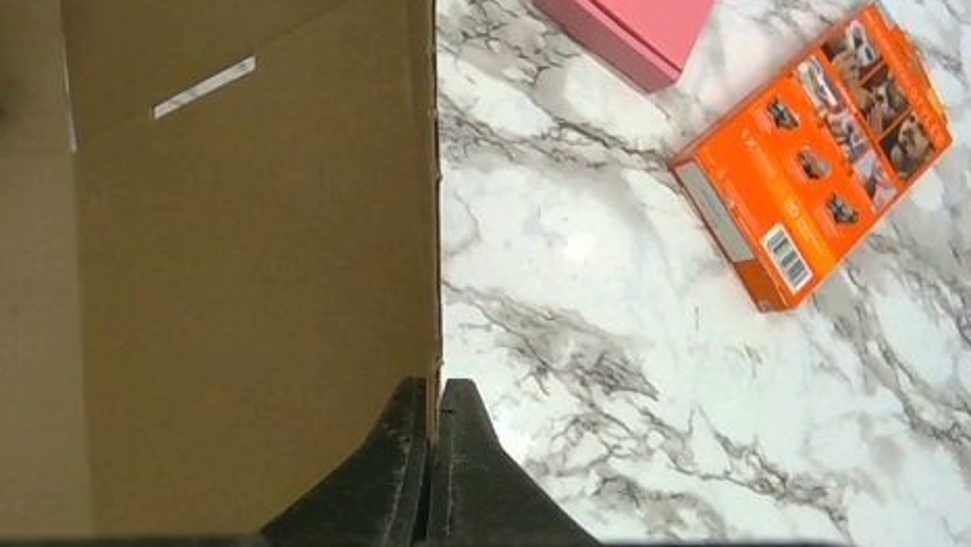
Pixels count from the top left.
What's the minimum gripper opening that fits around the orange snack box at (x=789, y=181)? Report lengths in cm. A rough figure will do.

Approx. 10 cm

